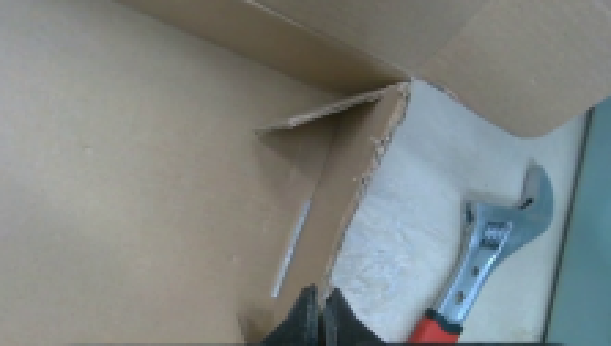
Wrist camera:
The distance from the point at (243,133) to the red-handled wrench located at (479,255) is 0.175 meters.
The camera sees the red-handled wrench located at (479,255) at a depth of 0.281 meters.
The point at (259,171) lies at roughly 0.238 meters from the camera.
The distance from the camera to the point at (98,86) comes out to 0.220 meters.
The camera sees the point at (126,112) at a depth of 0.223 meters.
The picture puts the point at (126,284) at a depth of 0.226 meters.
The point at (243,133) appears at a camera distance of 0.235 meters.
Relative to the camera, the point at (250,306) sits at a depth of 0.240 meters.
